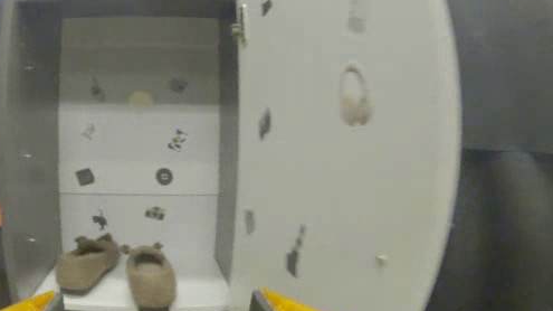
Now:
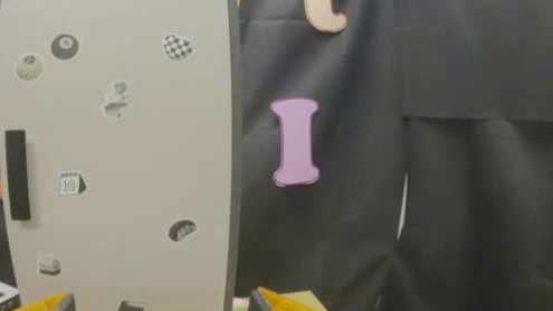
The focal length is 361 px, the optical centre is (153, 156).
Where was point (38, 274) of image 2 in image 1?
out of view
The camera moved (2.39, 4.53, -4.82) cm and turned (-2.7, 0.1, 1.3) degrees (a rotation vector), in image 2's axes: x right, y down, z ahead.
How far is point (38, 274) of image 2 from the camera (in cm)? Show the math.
Match in image 1: out of view, so can't triangulate
Depth ≈ 51.2 cm
